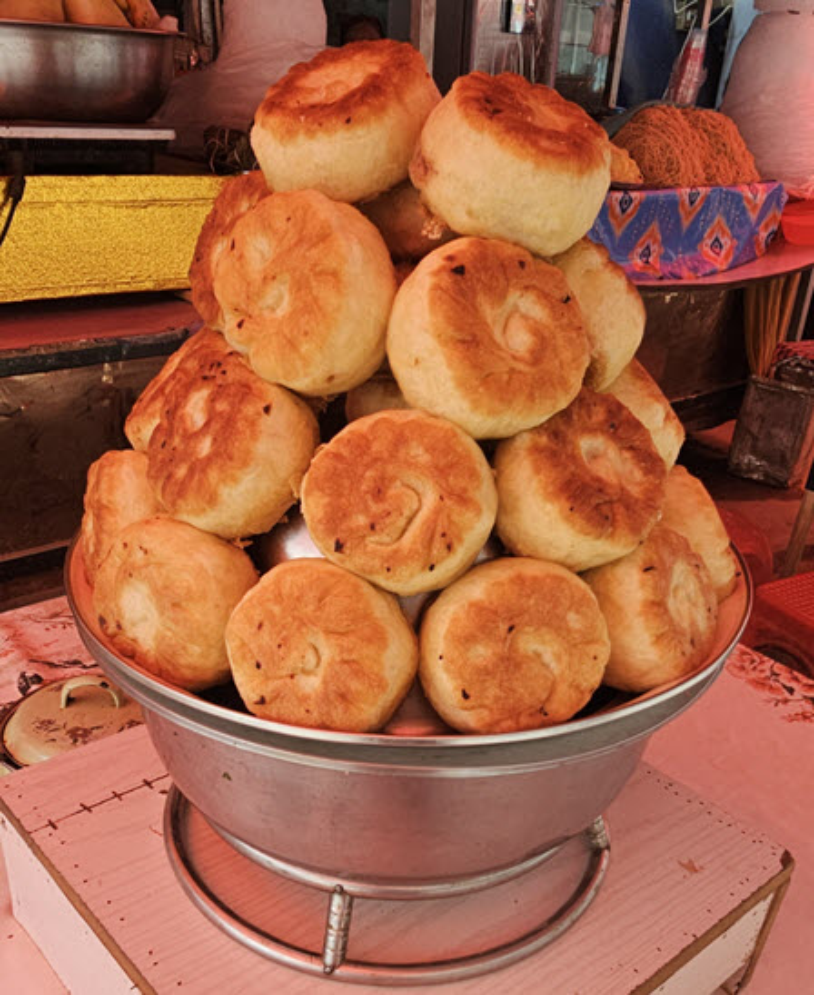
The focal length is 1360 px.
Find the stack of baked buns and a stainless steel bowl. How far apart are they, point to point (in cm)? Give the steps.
Stack of baked buns: pixel (431, 433), depth ≈ 76.2 cm
Stainless steel bowl: pixel (398, 776), depth ≈ 72.5 cm
Difference in the image plane ≈ 18.6 cm
Depth difference = 76.2 − 72.5 = 3.7 cm
Straight-line distance = √(difference in the image plane² + depth difference²) = √(18.6² + 3.7²) = 19.0 cm
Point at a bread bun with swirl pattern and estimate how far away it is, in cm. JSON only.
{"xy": [228, 443], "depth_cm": 78.6}
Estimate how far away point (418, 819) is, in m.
0.760
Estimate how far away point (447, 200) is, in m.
0.795
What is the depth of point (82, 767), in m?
0.991
